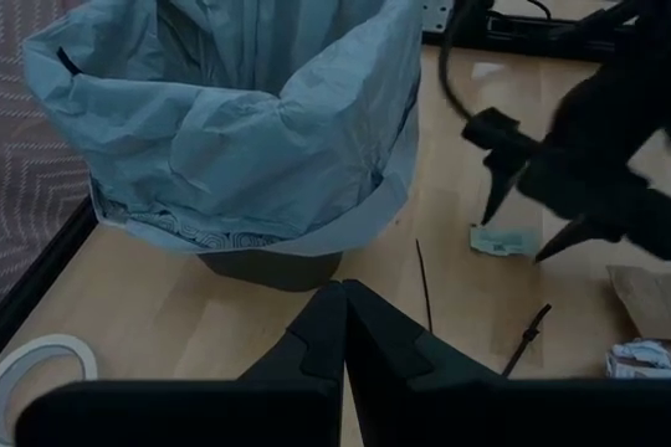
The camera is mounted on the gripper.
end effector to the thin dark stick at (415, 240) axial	29.1 centimeters
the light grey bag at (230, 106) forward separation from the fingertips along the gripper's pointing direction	11.3 centimeters
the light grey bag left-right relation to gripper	Left
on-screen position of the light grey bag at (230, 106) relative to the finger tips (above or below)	Above
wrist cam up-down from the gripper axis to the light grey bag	Up: 4.4 centimeters
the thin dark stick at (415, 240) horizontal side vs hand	Right
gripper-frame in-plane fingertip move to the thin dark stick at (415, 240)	Right: 9.8 centimeters, then down: 10.0 centimeters
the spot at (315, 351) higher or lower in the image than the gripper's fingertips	Lower
